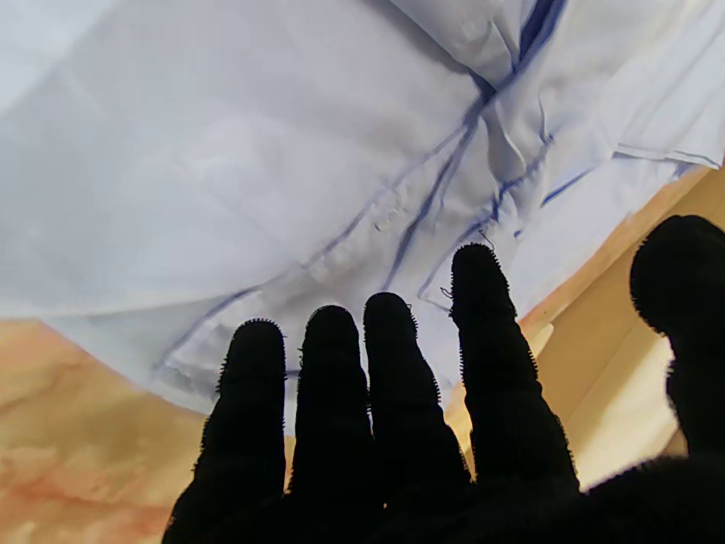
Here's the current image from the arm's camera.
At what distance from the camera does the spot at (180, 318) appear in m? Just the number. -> 0.163
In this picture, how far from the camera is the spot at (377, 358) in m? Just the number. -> 0.117
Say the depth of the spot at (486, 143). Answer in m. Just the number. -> 0.199
